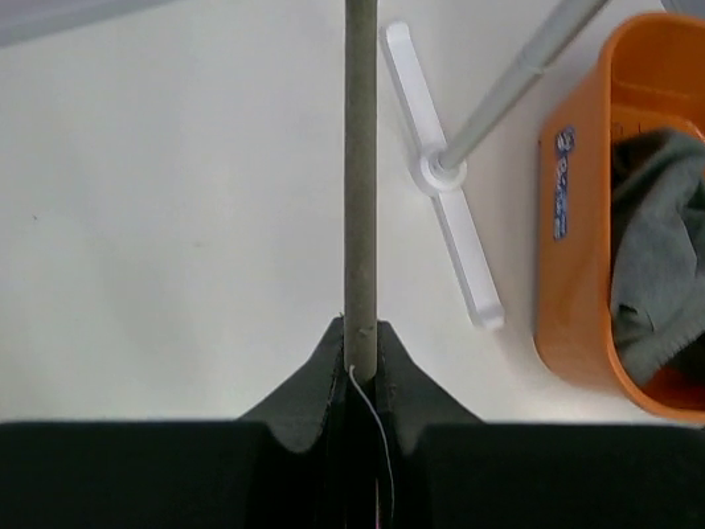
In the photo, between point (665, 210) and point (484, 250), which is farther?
point (484, 250)

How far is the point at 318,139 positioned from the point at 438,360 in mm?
280

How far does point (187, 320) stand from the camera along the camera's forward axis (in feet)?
1.736

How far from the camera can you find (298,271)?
0.554m

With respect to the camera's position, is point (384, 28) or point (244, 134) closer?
point (244, 134)

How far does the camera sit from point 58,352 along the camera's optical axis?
50.6cm

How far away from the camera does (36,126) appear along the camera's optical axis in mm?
538

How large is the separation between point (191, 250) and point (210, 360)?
0.115 m

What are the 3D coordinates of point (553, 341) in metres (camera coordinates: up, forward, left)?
(-0.081, 0.527, -0.209)

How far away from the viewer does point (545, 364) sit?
1.873 ft

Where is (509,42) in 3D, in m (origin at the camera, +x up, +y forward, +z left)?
(0.281, 0.643, -0.200)

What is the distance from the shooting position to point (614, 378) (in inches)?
16.66

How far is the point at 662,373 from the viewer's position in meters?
0.570

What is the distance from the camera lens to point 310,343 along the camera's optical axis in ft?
1.784

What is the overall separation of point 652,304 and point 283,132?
404mm

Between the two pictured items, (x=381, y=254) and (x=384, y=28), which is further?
(x=384, y=28)

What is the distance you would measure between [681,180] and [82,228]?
1.873ft
